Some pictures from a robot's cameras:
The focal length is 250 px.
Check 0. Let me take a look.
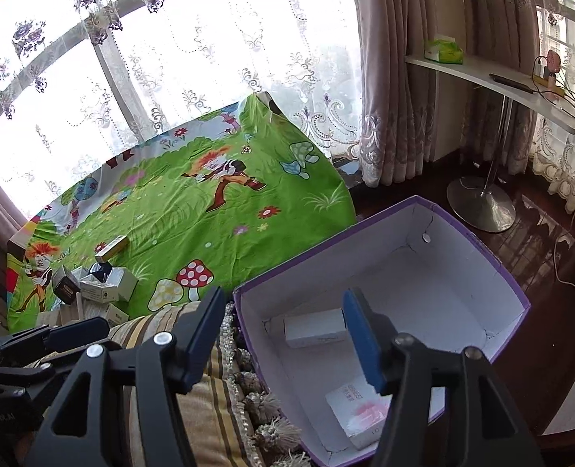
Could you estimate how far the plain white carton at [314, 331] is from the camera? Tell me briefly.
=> 31.9 centimeters from the camera.
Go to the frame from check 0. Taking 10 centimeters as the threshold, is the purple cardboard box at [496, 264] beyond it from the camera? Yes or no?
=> Yes.
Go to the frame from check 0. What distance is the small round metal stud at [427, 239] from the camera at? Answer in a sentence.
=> I'd estimate 36.8 centimeters.
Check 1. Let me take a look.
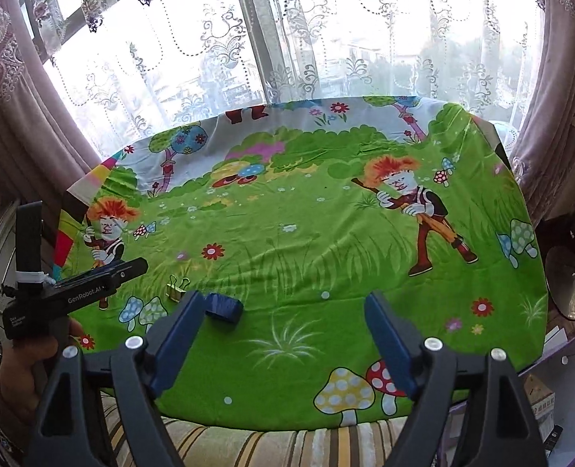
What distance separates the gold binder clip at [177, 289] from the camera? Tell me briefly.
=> 33.4 centimeters, roughly.
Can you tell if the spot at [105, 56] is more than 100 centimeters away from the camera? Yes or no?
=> No.
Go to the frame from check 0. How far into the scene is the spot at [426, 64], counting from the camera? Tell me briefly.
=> Maybe 64.2 centimeters.
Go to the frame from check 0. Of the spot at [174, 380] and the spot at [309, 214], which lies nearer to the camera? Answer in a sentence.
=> It looks like the spot at [174, 380] is nearer.
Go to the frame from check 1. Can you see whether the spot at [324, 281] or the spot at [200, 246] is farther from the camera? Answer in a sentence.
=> I think the spot at [200, 246].
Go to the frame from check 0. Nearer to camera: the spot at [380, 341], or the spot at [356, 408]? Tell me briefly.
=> Looks like the spot at [380, 341].
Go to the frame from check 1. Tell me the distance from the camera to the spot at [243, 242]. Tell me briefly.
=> Close to 38.9 centimeters.
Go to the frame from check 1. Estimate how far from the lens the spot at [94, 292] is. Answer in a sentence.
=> I'd say 16.1 centimeters.
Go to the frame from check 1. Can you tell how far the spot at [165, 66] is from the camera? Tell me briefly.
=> Estimated at 50.2 centimeters.
